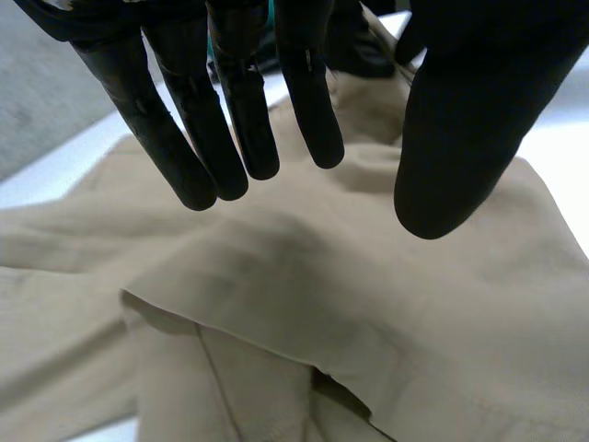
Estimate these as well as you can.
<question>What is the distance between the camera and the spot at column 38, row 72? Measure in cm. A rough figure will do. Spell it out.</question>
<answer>Sixty-five centimetres</answer>
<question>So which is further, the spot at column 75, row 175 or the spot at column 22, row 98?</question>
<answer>The spot at column 22, row 98</answer>
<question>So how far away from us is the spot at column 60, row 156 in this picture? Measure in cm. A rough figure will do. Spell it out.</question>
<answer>Sixty-five centimetres</answer>
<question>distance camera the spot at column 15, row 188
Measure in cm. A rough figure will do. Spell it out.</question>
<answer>Fifty-eight centimetres</answer>
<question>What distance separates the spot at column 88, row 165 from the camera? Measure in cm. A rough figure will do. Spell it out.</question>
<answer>Fifty-six centimetres</answer>
